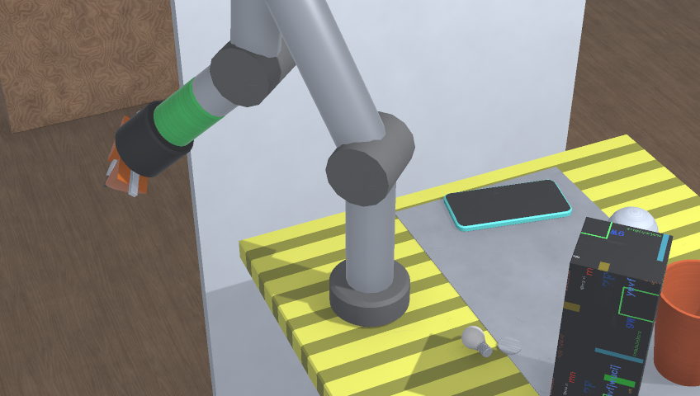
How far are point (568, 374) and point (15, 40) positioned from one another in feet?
6.315

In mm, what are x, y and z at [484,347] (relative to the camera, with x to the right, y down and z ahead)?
(137, 152, 1144)

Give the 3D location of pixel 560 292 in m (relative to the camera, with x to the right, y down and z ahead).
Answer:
(0.230, 0.104, 1.235)

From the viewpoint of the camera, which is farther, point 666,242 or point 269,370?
point 269,370

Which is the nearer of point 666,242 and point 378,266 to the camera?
point 666,242

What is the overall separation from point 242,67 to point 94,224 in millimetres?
1444

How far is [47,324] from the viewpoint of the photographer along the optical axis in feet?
7.261

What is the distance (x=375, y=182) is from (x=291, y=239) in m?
0.258

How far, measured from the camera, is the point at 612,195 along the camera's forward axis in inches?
54.26

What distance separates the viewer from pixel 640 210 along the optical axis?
1.256 metres

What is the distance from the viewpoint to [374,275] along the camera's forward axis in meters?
1.170

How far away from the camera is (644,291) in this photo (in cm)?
96.6

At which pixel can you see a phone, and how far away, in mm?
(507, 205), 1347 mm

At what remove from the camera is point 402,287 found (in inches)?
46.89

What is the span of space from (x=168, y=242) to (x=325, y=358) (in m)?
1.315

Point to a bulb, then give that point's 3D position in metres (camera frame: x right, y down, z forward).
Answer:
[475, 341], at (0.129, 0.146, 1.150)

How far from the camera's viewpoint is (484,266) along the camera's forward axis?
4.169 feet

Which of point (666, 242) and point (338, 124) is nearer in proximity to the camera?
point (666, 242)

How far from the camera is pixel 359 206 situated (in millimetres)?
1119
